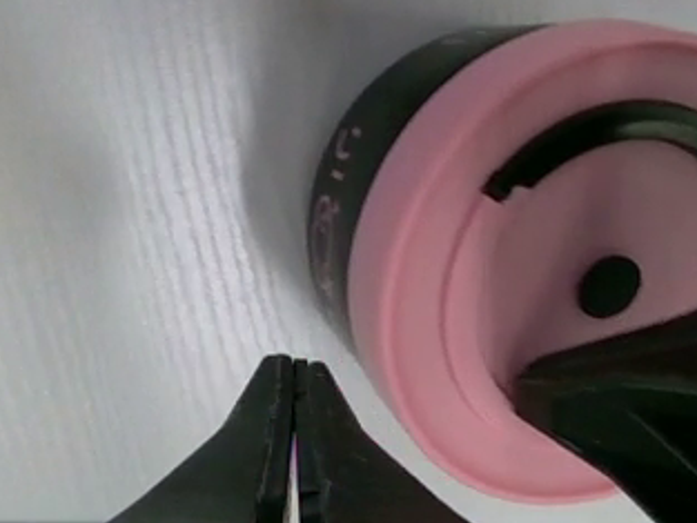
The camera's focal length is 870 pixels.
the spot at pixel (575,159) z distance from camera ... 200 millimeters
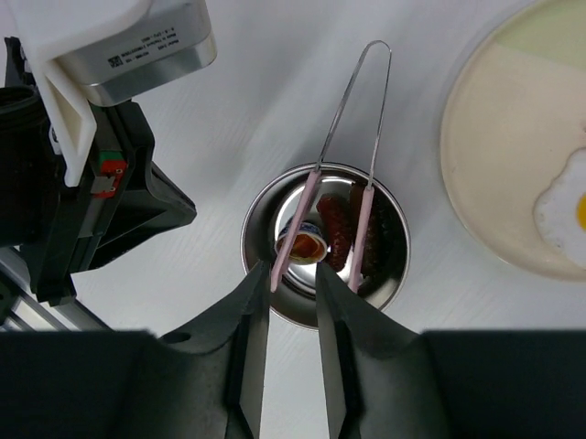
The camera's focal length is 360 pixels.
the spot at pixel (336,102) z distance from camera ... 292 millimeters
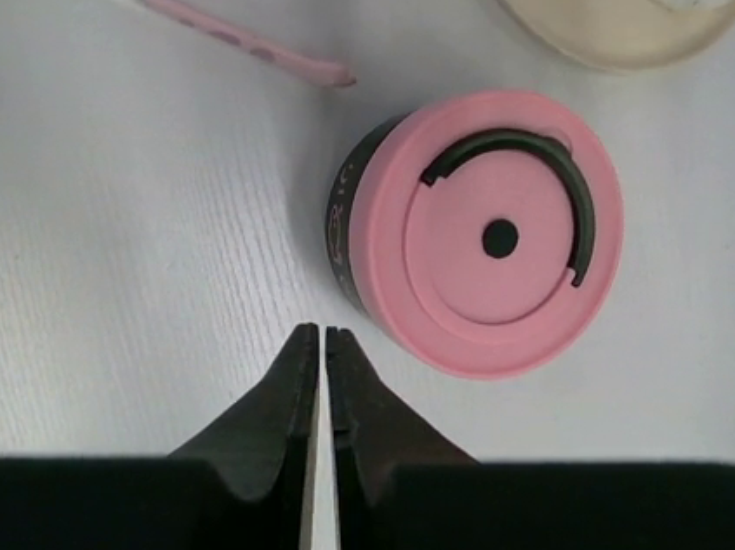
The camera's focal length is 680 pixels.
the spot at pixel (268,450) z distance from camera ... 80 millimeters
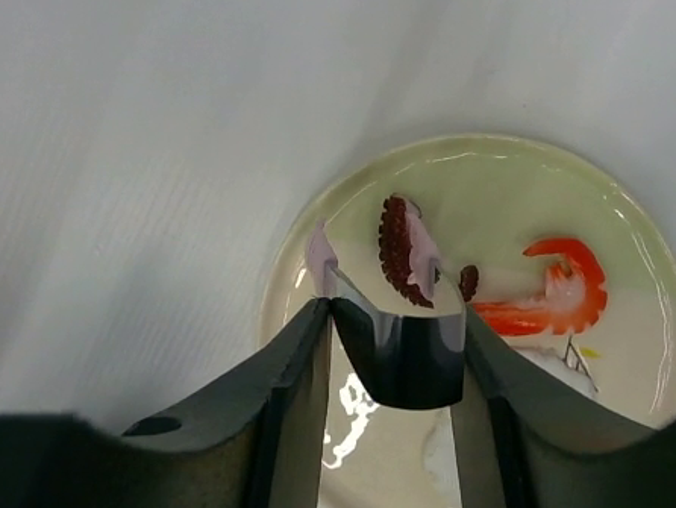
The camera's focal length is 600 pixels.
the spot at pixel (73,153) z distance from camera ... 302 millimeters
